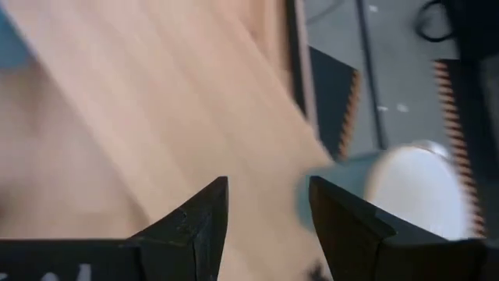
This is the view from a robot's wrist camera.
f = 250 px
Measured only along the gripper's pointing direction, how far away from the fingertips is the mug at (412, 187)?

78 mm.

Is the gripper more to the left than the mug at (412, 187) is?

Yes.

